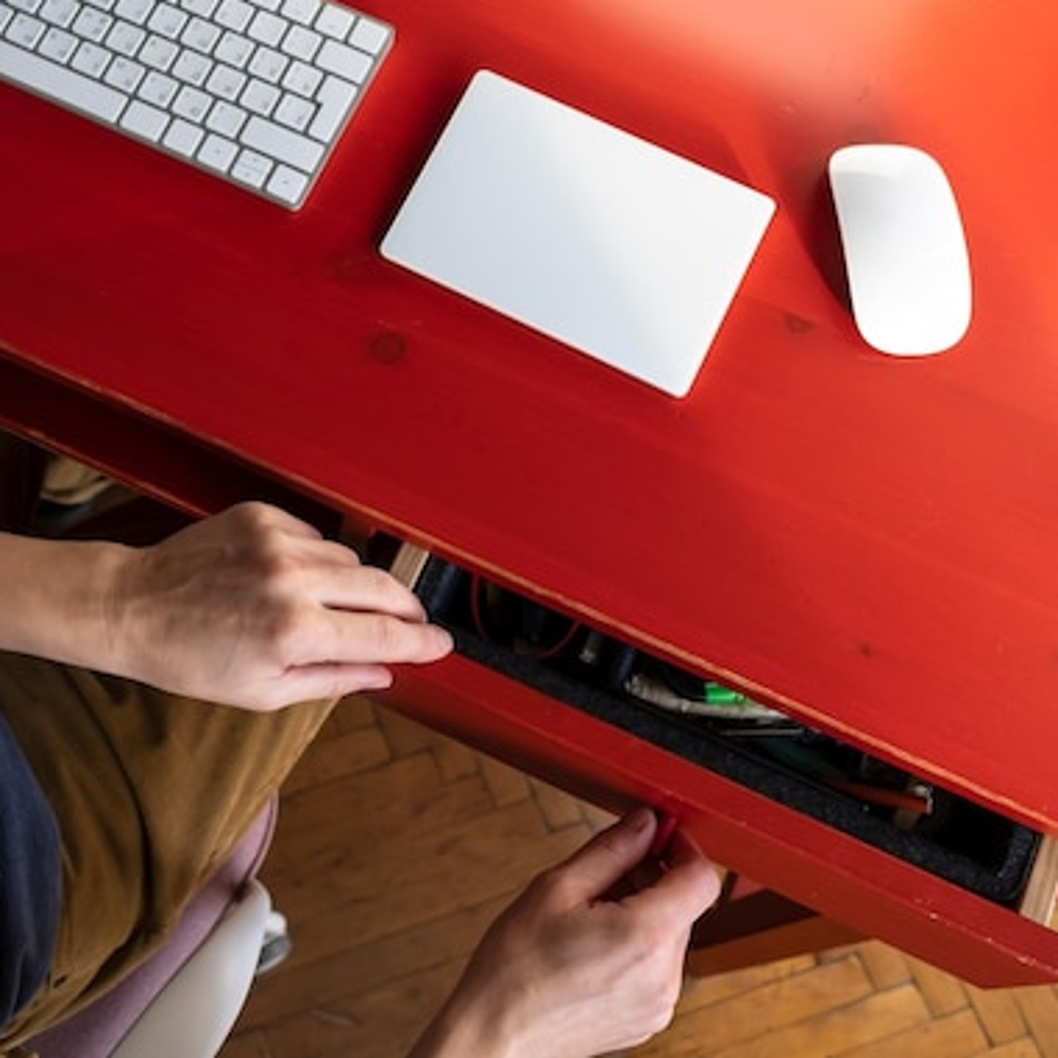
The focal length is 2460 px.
(1) How far off is the surface at (118, 204) from whoever took this picture? Report lengths in feet. No need to be exact. Digits only.
Solution: 4
(2) 10 ft — is the white computer mouse at pixel (903, 249) closer than that to the camera?
Solution: Yes.
(3) I'd like the distance from the camera to the surface at (613, 212). Report lengths in feet. No need to be exact. Digits only.
Solution: 4
(4) The white computer mouse at pixel (903, 249) and the open desk drawer at pixel (741, 783): distance? Report lengths in feet. No need to be exact. Digits only.
Solution: 1
(5) Report the point-to-point distance between the surface at (118, 204) and the surface at (716, 143). Report lengths in feet. No need to be exact. Digits only.
Solution: 1
(6) Determine whether the open desk drawer is located at a distance greater than 3.1 ft from the camera.
Solution: Yes.
(7) What's the distance to the surface at (1025, 18) from the camera position? Report lengths in feet. No need to be exact. Digits only.
Solution: 4
(8) How far from the camera would you say the surface at (716, 143) is? Report lengths in feet. No need to be exact. Digits only.
Solution: 4
